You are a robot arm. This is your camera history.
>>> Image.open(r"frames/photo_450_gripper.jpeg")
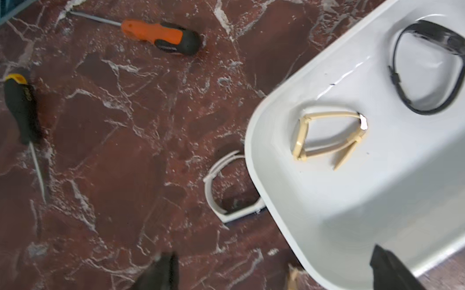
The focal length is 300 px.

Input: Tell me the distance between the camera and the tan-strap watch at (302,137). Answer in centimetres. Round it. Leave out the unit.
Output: 27
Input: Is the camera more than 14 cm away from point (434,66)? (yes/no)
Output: yes
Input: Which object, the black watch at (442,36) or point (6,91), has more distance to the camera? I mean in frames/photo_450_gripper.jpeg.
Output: point (6,91)
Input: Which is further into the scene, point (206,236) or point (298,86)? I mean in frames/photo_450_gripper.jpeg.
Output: point (206,236)
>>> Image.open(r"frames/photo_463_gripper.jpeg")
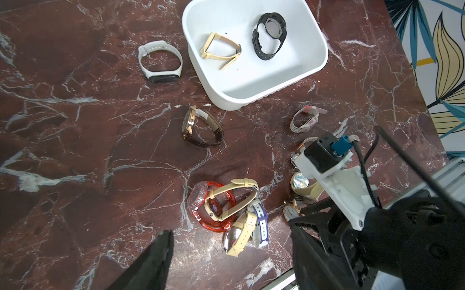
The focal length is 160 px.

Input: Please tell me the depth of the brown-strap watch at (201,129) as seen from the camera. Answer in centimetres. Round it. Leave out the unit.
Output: 28
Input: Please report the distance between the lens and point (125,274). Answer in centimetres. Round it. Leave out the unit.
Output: 6
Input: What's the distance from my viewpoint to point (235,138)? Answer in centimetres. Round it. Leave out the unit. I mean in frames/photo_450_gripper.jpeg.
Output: 32
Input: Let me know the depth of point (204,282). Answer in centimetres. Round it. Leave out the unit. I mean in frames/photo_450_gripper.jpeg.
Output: 34
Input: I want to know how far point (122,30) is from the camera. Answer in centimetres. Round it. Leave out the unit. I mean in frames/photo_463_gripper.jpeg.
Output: 26
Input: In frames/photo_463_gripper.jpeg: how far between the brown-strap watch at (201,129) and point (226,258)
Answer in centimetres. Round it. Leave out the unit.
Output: 20
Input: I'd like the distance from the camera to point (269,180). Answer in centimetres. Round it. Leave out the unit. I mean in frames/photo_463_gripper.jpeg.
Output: 30
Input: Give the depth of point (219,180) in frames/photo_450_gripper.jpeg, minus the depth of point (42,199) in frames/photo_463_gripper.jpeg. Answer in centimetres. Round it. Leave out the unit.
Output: 13
